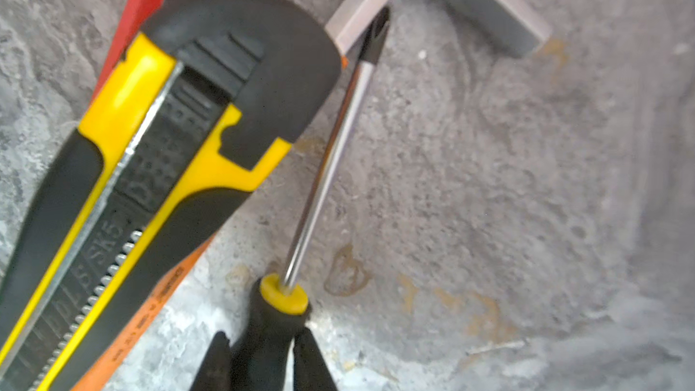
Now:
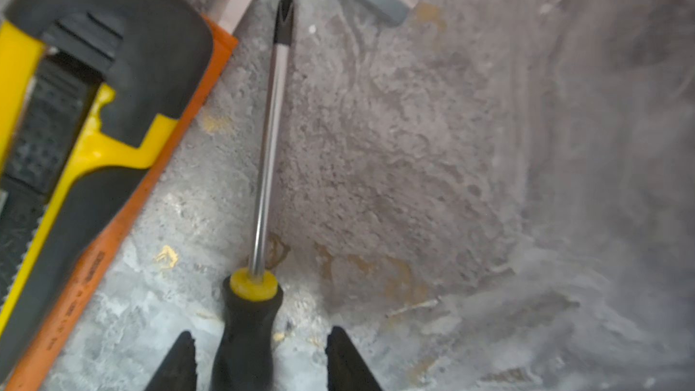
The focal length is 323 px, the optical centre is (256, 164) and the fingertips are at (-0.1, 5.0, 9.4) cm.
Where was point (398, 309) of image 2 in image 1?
[481, 348]
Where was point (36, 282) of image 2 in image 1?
[123, 297]
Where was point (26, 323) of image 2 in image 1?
[105, 337]
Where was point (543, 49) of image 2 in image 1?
[674, 90]
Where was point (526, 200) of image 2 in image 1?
[635, 246]
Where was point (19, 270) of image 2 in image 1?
[107, 283]
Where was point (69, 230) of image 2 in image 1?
[166, 247]
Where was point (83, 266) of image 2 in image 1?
[162, 281]
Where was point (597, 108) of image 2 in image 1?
out of view
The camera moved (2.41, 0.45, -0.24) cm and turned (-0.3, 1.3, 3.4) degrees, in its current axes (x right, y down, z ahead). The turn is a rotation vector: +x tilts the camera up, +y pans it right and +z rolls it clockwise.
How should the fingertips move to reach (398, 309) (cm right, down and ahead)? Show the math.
In image 1: (481, 348)
Lens distortion: small
With the camera's turn undone = (481, 348) rotated by (0.3, -1.3, -3.4) degrees = (480, 330)
Parallax in x = 480 − 398 = 82 px
Pixels from centre = 480 − 256 = 224 px
Depth = (focal length × move right − pixels from centre × move ahead) / parallax = (323 × 2.41 − 224 × (-0.24)) / 82 = (778.43 − (-53.76)) / 82 = 832.19 / 82 = 10.1 cm
Right of the camera ≈ 4.5 cm
Down from the camera ≈ 4.3 cm
Offset = (right, down, depth) − fingertips = (4.5, 4.3, 10.1) − (-0.1, 5.0, 9.4) = (4.6, -0.7, 0.7) cm
Is that point where the fingertips would close? maybe
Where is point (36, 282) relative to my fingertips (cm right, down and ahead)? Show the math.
In image 1: (123, 297)
Lens distortion: small
With the camera's turn undone = (123, 297) rotated by (0.3, -1.3, -3.4) degrees = (123, 304)
Parallax in x = 123 − 36 = 87 px
Pixels from centre = 123 − 256 = -133 px
Depth = (focal length × move right − pixels from centre × move ahead) / parallax = (323 × 2.41 − (-133) × (-0.24)) / 87 = (778.43 − 31.92) / 87 = 746.51 / 87 = 8.6 cm
Right of the camera ≈ -5.8 cm
Down from the camera ≈ 2.9 cm
Offset = (right, down, depth) − fingertips = (-5.8, 2.9, 8.6) − (-0.1, 5.0, 9.4) = (-5.7, -2.1, -0.8) cm
Is that point where the fingertips would close? no
